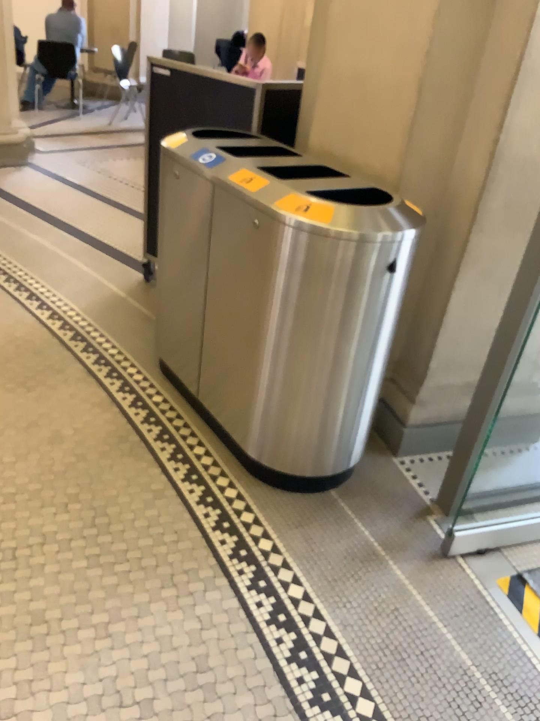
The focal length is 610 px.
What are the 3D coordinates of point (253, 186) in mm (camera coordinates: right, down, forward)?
(-56, -538, 1894)

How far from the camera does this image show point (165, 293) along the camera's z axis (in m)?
2.40

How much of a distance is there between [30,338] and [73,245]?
121 centimetres

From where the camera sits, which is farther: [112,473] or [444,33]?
[112,473]

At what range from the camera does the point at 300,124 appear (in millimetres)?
2486

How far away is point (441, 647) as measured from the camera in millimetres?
1705

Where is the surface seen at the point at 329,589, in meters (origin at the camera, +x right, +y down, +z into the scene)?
(0.17, 0.69, 1.83)

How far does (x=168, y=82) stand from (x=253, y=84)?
1.58ft

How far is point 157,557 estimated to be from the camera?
6.09 ft

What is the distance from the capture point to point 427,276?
90.1 inches

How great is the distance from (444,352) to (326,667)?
1222 millimetres

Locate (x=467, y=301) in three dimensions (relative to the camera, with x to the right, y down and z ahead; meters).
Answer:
(0.73, -0.21, 2.25)

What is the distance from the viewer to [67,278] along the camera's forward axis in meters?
3.44

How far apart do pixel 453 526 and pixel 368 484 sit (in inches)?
13.3

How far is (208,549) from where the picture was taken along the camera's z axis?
1906 millimetres

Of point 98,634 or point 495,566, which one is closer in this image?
point 98,634

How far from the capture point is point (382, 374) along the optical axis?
8.32 ft

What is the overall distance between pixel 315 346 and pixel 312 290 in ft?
0.59

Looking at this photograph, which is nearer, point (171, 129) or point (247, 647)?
point (247, 647)

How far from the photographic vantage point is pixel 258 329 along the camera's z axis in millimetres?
1923

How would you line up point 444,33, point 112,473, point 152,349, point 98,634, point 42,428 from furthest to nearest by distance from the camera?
1. point 152,349
2. point 42,428
3. point 112,473
4. point 444,33
5. point 98,634

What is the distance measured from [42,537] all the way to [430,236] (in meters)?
1.68

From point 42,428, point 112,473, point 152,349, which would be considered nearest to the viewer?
point 112,473
